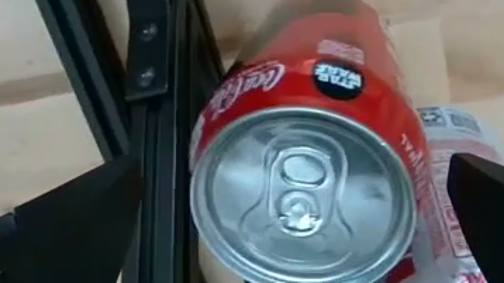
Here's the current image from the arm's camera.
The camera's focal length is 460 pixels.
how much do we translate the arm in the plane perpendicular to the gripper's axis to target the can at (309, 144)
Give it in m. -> right 0.002; up 0.009
